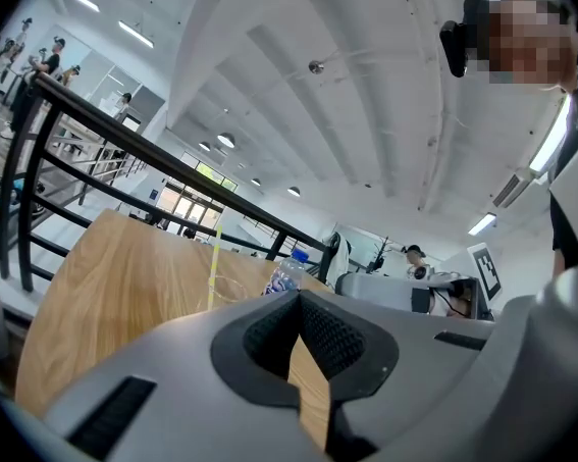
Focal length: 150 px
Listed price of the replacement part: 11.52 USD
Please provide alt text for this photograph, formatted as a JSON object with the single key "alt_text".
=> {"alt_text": "Tilted wide-angle view from a gripper over a wooden tabletop beside a black railing, in a bright room with a white ceiling"}
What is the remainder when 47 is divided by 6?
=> The remainder when 47 is divided by 6 is 5.
Find the distance between the point at (246, 167) and the bottle at (283, 272). Use metres.
=> 8.36
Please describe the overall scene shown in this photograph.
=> The photograph is a tilted, wide-angle view of a spacious indoor area with a high white ceiling and several lights. A wooden tabletop stands beside a black railing, with a gripper in the foreground and further equipment on the right. Several people are visible beyond the railing on the left.
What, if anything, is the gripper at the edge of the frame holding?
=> The gripper does not appear to be holding anything.
How far into the scene is the point at (187, 264), counting from the camera, in metres?
=> 0.43
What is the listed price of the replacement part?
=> 11.52 USD
What distance separates the point at (307, 361) from the point at (431, 228), in metres?
=> 6.19
From the camera, how far is the bottle at (283, 272), in metres?
=> 0.34
